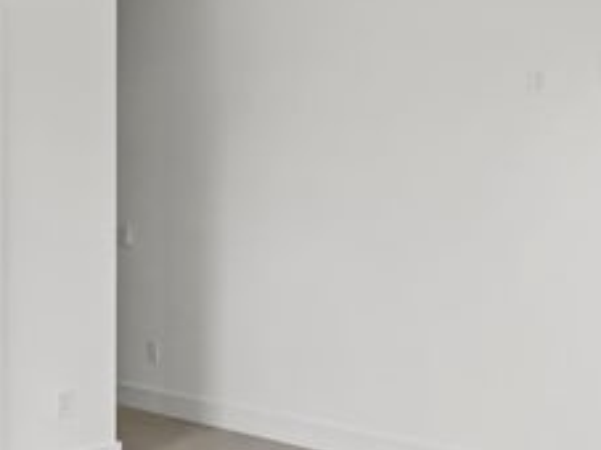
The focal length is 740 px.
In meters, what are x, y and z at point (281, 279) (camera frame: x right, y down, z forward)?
(-0.11, 0.31, 4.20)

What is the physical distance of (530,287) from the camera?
3.34 metres

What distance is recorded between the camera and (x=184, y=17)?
185 inches

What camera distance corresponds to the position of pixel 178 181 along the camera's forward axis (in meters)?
4.70

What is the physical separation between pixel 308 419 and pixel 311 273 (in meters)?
0.80

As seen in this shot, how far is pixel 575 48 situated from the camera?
3.25 m

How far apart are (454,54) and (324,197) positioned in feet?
3.27

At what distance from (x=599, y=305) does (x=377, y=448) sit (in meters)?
1.32

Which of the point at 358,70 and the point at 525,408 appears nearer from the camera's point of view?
the point at 525,408

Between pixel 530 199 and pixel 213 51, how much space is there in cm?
217

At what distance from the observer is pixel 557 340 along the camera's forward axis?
3266 mm

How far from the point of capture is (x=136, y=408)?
4846 mm

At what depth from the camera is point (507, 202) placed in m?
3.42

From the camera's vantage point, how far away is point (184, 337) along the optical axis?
15.2 ft

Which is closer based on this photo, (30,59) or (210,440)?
(30,59)

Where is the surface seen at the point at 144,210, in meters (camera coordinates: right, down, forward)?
(-1.04, -0.09, 4.89)

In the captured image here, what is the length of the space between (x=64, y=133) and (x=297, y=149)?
1327 millimetres

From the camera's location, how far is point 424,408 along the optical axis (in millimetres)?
3635

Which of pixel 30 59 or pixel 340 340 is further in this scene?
pixel 340 340

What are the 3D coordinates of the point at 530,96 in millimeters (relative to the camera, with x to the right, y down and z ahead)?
(1017, -563, 3366)

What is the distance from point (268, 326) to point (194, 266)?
27.1 inches
